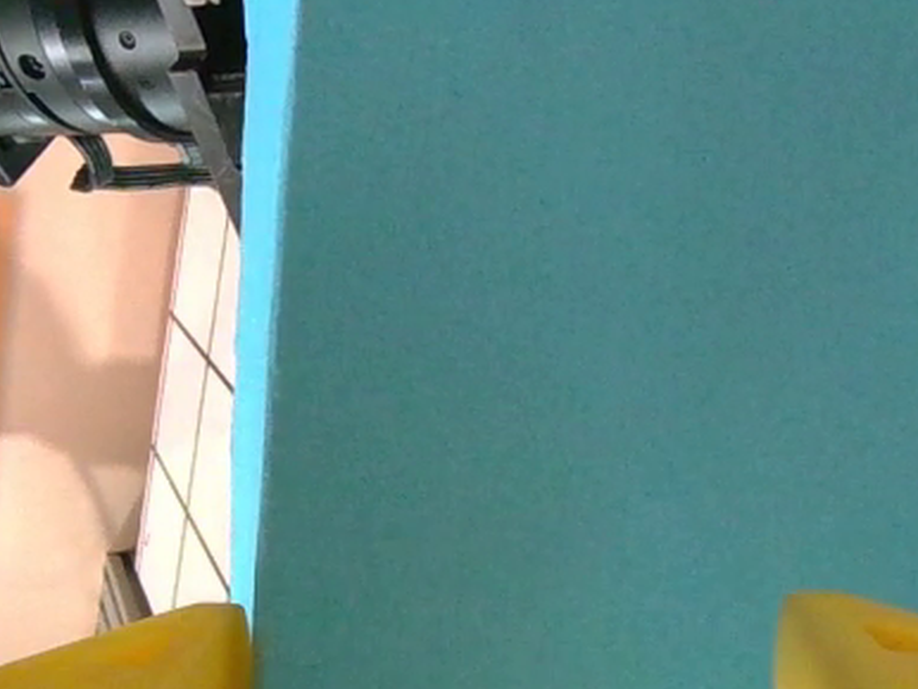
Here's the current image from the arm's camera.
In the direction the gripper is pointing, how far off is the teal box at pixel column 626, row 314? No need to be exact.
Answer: 1 inch
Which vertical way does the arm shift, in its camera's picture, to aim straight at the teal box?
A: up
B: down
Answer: A: up
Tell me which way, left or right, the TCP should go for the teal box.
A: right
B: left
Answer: A: right
